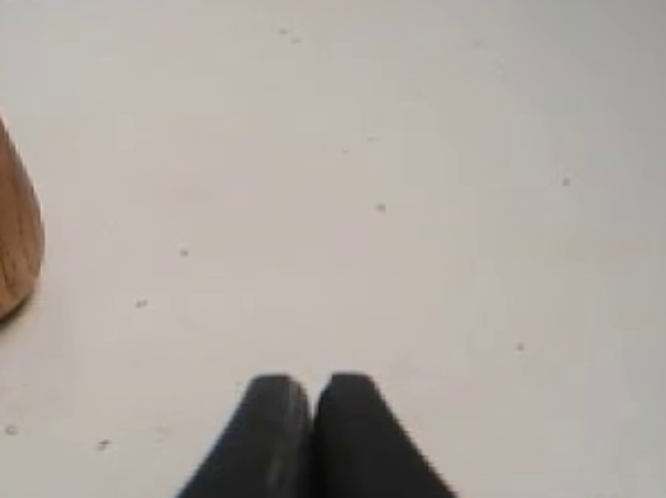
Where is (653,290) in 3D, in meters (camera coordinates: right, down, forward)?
(0.117, 0.015, 0.409)

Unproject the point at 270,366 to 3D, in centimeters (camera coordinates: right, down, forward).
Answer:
(-2.2, 4.2, 39.1)

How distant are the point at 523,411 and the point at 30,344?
18.1cm

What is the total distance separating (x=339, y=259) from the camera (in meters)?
0.439

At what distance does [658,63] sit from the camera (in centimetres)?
54.4

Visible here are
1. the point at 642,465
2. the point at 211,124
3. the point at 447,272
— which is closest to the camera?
the point at 642,465

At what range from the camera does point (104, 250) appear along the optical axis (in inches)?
17.87

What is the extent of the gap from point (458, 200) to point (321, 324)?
9.4 centimetres

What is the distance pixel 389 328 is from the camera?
0.403m

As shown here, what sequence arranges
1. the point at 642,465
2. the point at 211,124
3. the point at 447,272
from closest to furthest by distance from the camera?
the point at 642,465 < the point at 447,272 < the point at 211,124

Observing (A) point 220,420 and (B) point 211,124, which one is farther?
(B) point 211,124

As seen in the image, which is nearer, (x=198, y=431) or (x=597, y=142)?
(x=198, y=431)

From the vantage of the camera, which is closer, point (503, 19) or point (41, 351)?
point (41, 351)

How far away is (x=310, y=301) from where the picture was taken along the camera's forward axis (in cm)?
41.8

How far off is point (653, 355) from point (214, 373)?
15.1 cm

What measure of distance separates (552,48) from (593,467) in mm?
281

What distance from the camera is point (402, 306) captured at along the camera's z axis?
16.23 inches

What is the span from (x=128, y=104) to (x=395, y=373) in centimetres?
24.0

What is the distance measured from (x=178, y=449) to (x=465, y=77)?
26.6cm

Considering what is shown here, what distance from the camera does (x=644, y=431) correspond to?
0.355 metres

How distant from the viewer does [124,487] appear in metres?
0.351

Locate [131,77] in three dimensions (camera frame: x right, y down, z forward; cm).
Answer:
(-10.6, -9.0, 57.5)

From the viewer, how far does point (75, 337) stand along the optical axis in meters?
0.411
